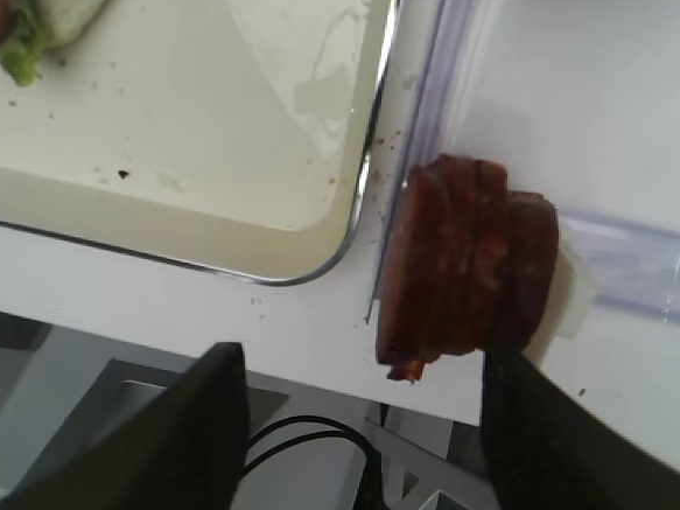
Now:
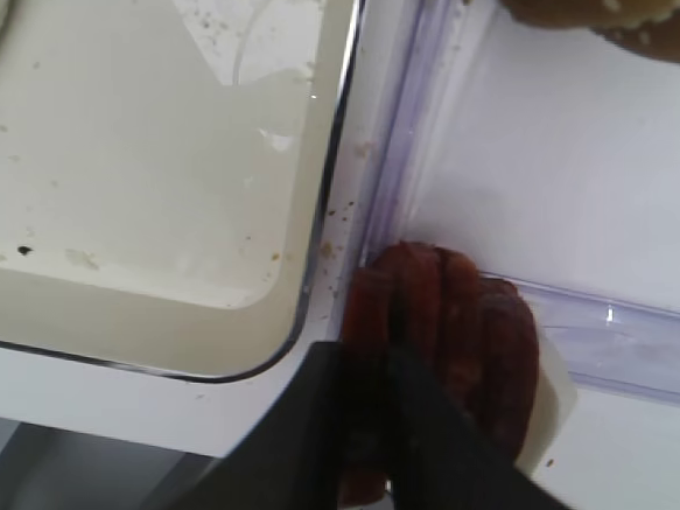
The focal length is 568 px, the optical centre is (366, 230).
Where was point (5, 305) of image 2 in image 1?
[106, 218]
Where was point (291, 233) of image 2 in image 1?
[345, 159]
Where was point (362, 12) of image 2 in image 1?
out of view
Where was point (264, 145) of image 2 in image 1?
[324, 77]
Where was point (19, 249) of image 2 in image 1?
[119, 172]
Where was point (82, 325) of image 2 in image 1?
[169, 235]
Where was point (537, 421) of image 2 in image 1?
[557, 296]
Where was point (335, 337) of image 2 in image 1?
[380, 258]
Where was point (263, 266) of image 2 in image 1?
[320, 190]
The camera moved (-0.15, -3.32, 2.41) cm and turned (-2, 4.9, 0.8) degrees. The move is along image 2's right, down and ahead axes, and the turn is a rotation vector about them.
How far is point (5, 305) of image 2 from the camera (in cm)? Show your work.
In image 1: (106, 218)
Lens distortion: small
Without the rotation = (106, 218) rotated by (2, -4.9, -0.8) degrees = (44, 201)
Parallax in y = 201 − 305 = -104 px
Pixels from centre = 201 − 230 = -29 px
Depth = (focal length × move down − pixels from centre × move ahead) / parallax = (568 × (-3.32) − (-29) × 2.41) / (-104) = (-1885.76 − (-69.89)) / (-104) = -1815.87 / (-104) = 17.5 cm
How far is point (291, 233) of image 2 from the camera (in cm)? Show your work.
In image 1: (345, 159)
Lens distortion: small
Without the rotation = (345, 159) rotated by (2, -4.9, -0.8) degrees = (295, 139)
Parallax in y = 139 − 233 = -94 px
Pixels from centre = 139 − 230 = -91 px
Depth = (focal length × move down − pixels from centre × move ahead) / parallax = (568 × (-3.32) − (-91) × 2.41) / (-94) = (-1885.76 − (-219.31)) / (-94) = -1666.45 / (-94) = 17.7 cm
